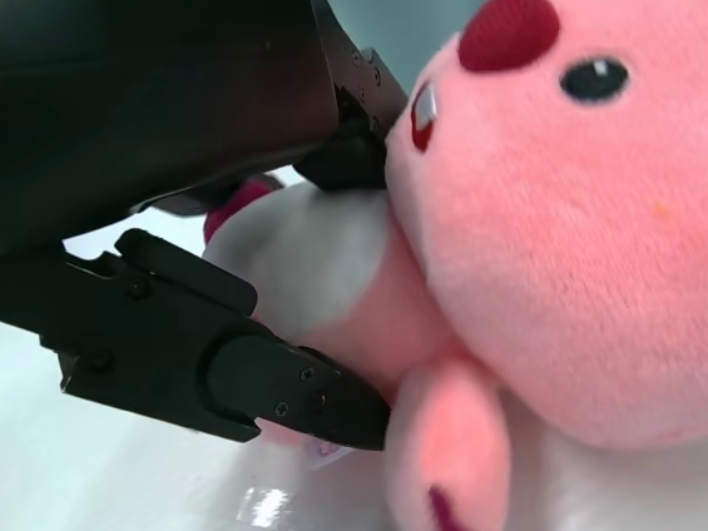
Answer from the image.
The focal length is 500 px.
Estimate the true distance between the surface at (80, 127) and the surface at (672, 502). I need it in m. 0.138
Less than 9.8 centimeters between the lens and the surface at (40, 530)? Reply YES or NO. NO
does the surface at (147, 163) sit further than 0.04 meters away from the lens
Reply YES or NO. YES
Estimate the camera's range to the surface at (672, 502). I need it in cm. 11.3
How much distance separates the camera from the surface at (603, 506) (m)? 0.118
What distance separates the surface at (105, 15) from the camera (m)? 0.060
